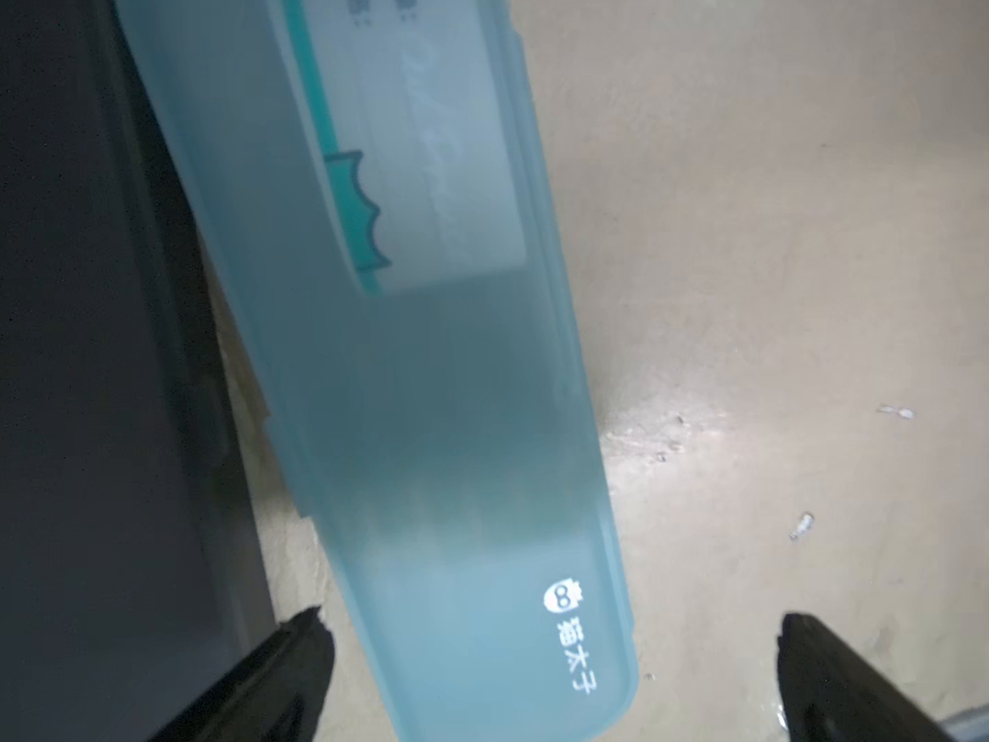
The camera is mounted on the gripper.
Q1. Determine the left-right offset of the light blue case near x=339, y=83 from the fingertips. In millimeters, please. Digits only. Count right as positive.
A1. -45

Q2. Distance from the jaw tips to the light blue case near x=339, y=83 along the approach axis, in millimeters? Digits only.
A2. 48

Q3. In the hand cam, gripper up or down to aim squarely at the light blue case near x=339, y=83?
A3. up

